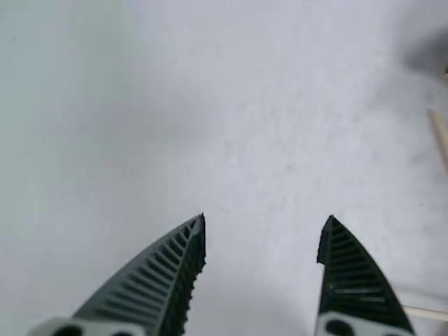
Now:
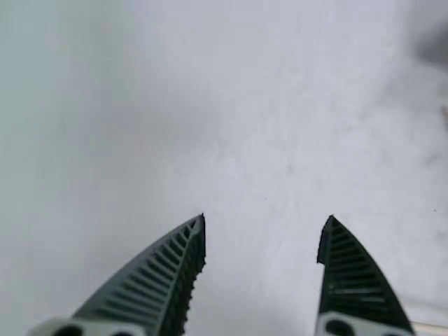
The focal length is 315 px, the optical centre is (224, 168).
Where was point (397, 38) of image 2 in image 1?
[387, 48]
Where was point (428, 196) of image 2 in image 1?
[416, 193]
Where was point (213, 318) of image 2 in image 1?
[217, 308]
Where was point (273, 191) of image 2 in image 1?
[273, 189]
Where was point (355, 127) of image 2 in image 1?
[348, 129]
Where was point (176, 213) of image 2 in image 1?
[182, 209]
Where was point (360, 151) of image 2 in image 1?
[353, 152]
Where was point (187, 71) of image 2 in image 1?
[193, 77]
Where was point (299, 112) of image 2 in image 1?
[297, 116]
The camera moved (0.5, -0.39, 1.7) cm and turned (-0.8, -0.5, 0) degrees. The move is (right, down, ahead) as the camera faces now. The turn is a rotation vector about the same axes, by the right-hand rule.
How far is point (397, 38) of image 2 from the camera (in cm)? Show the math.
In image 1: (387, 48)
Lens distortion: small
Corrected for the turn = (387, 48) rotated by (0.8, 0.5, 0) degrees = (391, 42)
Shift in x = 391 - 397 = -6 px, too small to triangulate
Estimated depth: about 21.2 cm
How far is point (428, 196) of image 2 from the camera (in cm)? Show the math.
In image 1: (416, 193)
Lens distortion: small
Corrected for the turn = (416, 193) rotated by (0.8, 0.5, 0) degrees = (420, 189)
Shift in x = 420 - 428 = -8 px, too small to triangulate
Estimated depth: about 20.6 cm
